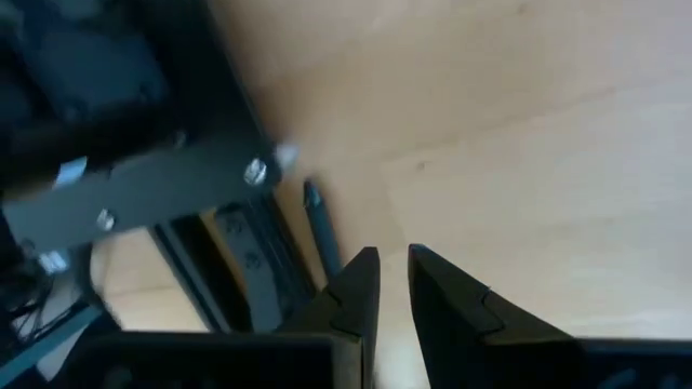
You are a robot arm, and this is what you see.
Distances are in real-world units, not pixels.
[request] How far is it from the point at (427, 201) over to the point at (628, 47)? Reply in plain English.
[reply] That's roughly 3.5 in.
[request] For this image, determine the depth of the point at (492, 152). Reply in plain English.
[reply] 5.5 in.
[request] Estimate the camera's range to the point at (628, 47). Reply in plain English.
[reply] The point at (628, 47) sits about 4.6 in away.
